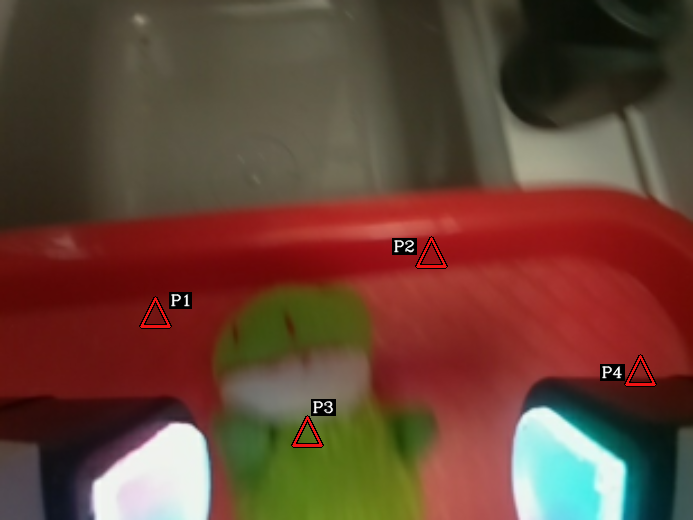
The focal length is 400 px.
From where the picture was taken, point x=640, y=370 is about 11 cm away.
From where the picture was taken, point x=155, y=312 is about 11 cm away.
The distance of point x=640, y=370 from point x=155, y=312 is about 14 cm.
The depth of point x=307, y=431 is 7 cm.
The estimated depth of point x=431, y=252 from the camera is 11 cm.
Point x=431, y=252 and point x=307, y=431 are 6 cm apart.
